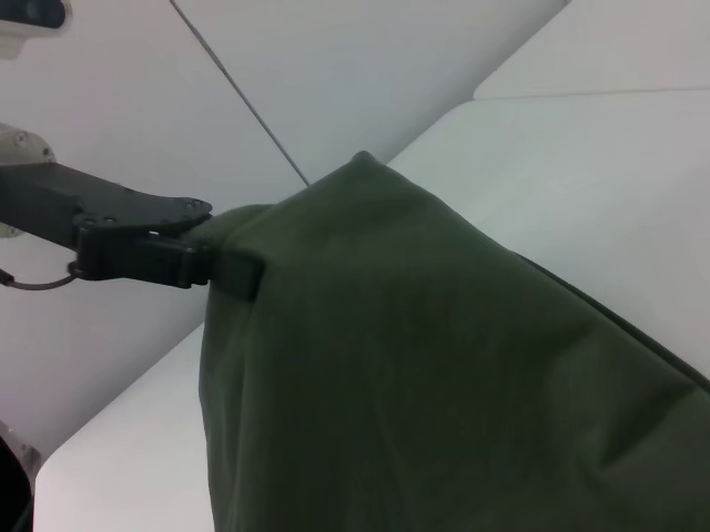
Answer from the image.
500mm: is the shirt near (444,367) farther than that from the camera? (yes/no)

No.

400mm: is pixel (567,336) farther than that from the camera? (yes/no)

No.

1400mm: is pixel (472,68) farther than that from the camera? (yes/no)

No.

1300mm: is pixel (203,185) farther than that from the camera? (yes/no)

No.

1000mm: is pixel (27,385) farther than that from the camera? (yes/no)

No.

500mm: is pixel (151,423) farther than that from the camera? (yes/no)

Yes.

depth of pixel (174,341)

The camera sees pixel (174,341) at a depth of 722mm.

